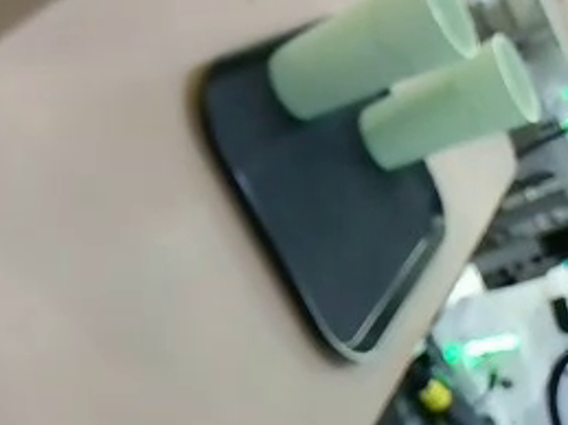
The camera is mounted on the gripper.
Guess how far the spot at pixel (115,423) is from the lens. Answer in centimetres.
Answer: 41.4 centimetres from the camera.
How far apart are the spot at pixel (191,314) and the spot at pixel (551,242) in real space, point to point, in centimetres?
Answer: Looks like 231.5 centimetres.
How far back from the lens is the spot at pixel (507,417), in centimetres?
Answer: Estimated at 116.0 centimetres.
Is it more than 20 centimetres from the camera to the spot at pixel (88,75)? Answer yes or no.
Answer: Yes
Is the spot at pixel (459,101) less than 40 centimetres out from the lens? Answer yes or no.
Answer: No
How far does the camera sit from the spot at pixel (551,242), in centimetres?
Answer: Roughly 260.5 centimetres from the viewpoint.
